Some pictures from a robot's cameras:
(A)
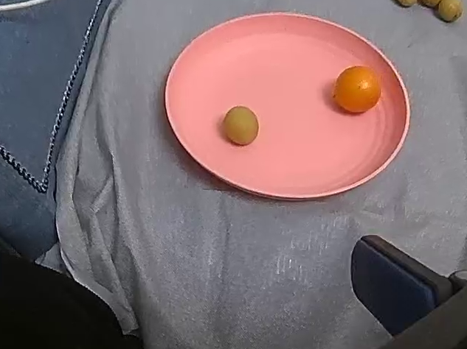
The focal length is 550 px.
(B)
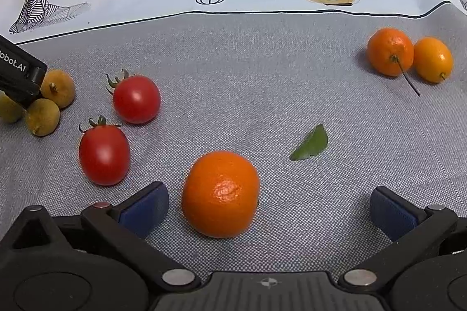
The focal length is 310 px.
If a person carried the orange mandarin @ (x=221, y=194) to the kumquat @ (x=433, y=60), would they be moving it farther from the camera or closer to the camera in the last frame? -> Farther
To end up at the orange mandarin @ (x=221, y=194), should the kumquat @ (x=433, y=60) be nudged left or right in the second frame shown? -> Left
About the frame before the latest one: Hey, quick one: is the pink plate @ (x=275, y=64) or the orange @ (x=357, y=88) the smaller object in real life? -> The orange
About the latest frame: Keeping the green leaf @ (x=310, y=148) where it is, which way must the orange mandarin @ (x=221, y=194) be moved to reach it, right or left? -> Right
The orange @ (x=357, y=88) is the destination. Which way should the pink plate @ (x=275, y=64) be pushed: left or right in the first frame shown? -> Right
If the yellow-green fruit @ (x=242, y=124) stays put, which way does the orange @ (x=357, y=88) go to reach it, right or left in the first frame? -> Left
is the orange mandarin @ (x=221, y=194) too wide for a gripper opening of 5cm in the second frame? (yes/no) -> No
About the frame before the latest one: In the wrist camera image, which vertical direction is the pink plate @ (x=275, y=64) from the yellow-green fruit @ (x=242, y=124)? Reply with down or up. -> Up
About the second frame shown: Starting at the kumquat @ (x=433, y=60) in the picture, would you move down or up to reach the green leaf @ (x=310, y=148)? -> Down
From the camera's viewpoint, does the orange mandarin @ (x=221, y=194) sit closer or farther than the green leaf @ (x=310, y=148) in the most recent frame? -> Closer
